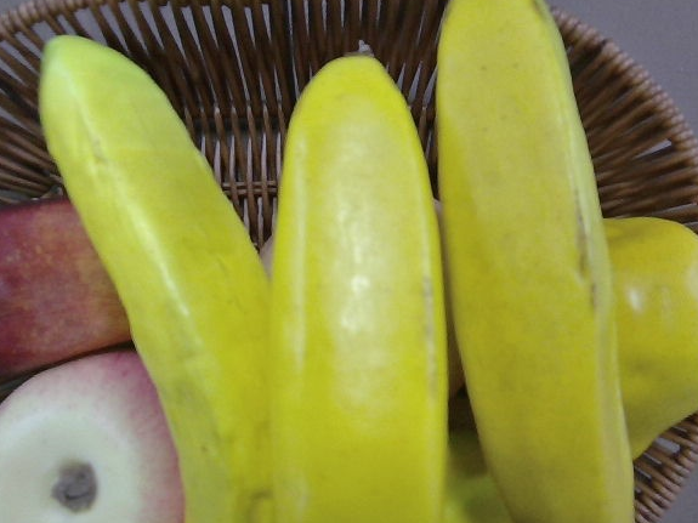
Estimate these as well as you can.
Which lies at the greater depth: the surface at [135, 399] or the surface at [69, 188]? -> The surface at [135, 399].
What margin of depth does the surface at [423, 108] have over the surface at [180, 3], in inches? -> 1.5 inches.
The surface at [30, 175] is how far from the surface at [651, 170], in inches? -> 9.0 inches.
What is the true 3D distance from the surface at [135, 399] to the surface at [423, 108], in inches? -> 5.8 inches.
